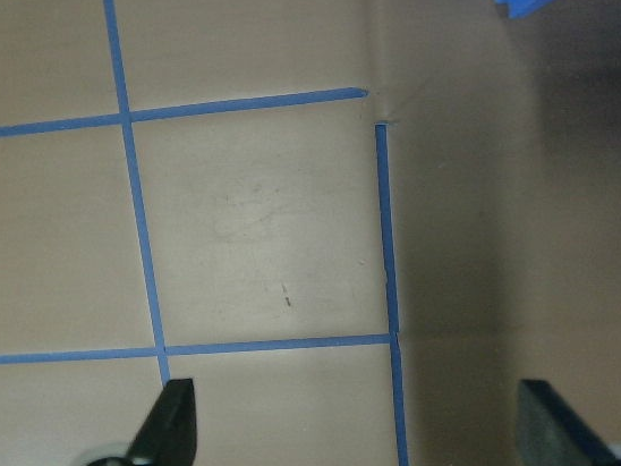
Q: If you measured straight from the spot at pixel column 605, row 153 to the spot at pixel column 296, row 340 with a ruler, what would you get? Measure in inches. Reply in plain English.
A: Measured point to point, the spot at pixel column 605, row 153 and the spot at pixel column 296, row 340 are 13.1 inches apart.
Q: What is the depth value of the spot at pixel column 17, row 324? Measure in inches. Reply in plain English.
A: Relative to the camera, the spot at pixel column 17, row 324 sits at a depth of 21.7 inches.
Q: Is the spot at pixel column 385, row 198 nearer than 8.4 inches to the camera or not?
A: No.
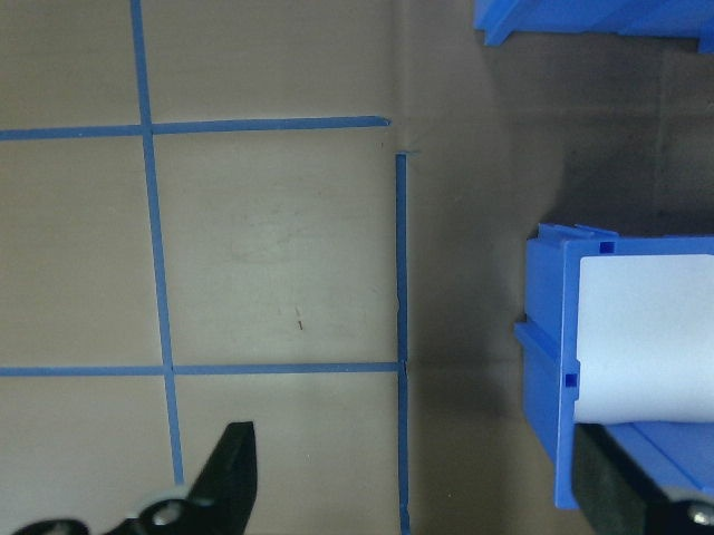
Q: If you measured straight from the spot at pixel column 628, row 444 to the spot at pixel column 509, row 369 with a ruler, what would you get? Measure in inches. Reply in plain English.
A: Measured point to point, the spot at pixel column 628, row 444 and the spot at pixel column 509, row 369 are 4.7 inches apart.
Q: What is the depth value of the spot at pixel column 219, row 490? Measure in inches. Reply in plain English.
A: Relative to the camera, the spot at pixel column 219, row 490 sits at a depth of 4.4 inches.
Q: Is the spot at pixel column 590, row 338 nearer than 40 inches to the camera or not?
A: Yes.
